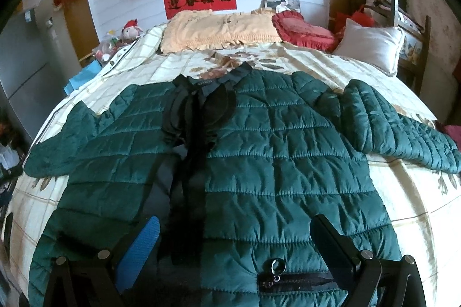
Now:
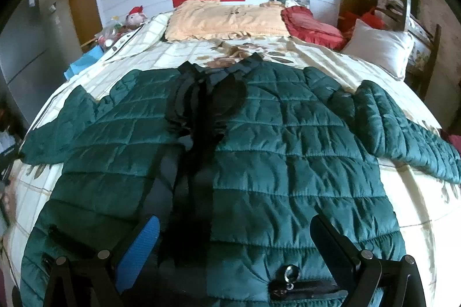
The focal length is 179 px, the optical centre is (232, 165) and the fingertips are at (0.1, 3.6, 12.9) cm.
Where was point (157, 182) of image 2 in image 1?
[154, 187]
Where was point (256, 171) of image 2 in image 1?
[244, 174]
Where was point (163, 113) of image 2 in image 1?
[160, 125]
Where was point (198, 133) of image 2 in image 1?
[192, 142]
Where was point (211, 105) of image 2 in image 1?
[204, 115]
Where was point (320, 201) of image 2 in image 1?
[306, 198]
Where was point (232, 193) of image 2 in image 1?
[222, 195]
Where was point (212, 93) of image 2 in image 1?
[205, 104]
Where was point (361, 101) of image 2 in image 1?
[347, 101]
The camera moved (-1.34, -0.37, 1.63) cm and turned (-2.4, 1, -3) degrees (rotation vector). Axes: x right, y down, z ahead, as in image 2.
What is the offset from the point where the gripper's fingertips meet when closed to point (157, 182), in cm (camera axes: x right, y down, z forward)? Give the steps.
Same point in image 1: (154, 187)
Lens distortion: small
Corrected for the turn = (154, 187) rotated by (2.4, -1, 3) degrees = (150, 175)
Shift in x = 150 - 157 = -7 px, too small to triangulate
Estimated depth ≈ 14.8 cm
Right of the camera ≈ -6.6 cm
Down from the camera ≈ 1.5 cm
Offset = (right, down, depth) - fingertips = (-6.6, 1.5, 14.8) - (0.1, 3.6, 12.9) = (-6.7, -2.1, 1.9) cm
Between the fingers? no
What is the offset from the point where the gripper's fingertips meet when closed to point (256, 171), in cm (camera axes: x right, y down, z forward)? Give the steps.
Same point in image 1: (244, 174)
Lens distortion: small
Corrected for the turn = (244, 174) rotated by (2.4, -1, 3) degrees = (241, 167)
Shift in x = 241 - 256 = -15 px
Pixels from centre = 241 - 232 = 9 px
Depth = (focal length * move right - pixels from centre * move ahead) / shift = (179 * (-1.34) - 9 * 1.63) / (-15) = (-239.86 - 14.67) / (-15) = -254.53 / (-15) = 17.0 cm
Right of the camera = (x - centre x) * depth / focal length = (256 - 232) * 17.0 / 179 = 2.3 cm
Down from the camera = (y - centre y) * depth / focal length = (171 - 165) * 17.0 / 179 = 0.6 cm
Offset = (right, down, depth) - fingertips = (2.3, 0.6, 17.0) - (0.1, 3.6, 12.9) = (2.2, -3.0, 4.1) cm
Between the fingers? no
